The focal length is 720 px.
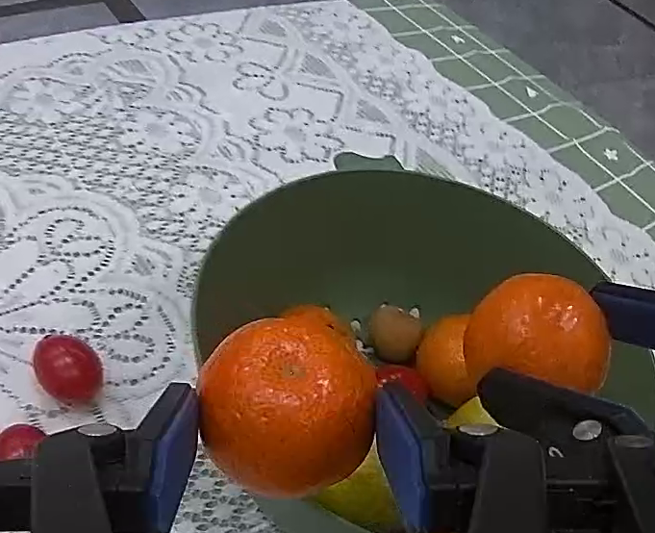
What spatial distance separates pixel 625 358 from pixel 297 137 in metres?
0.284

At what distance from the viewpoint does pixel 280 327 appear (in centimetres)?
16.0

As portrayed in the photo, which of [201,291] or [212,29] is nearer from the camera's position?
[201,291]

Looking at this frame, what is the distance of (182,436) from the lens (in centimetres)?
13.0

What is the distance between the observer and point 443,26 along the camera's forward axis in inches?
27.58

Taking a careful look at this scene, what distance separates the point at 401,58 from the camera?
0.622 metres

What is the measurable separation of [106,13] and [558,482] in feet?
5.105

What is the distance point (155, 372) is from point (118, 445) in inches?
9.16

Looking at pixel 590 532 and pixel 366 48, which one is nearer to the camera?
pixel 590 532

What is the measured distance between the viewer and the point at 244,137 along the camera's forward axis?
0.489 metres

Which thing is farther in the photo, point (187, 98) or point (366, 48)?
point (366, 48)

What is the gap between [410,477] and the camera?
0.113m

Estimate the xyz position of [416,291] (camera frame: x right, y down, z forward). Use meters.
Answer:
(0.048, 0.013, 0.381)

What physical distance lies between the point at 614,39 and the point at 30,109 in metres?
1.894

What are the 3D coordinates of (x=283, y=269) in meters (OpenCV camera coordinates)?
(-0.021, 0.002, 0.337)

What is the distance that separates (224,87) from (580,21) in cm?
177.4

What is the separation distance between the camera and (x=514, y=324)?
7.93 inches

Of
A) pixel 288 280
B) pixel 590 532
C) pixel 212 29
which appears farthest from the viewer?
pixel 212 29

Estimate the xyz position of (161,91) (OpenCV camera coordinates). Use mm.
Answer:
(-122, -128, 508)

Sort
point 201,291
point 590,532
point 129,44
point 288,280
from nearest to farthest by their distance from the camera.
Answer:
point 590,532, point 201,291, point 288,280, point 129,44

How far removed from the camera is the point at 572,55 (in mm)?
1771

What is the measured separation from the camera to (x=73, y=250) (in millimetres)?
381

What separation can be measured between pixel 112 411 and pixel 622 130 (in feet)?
4.914
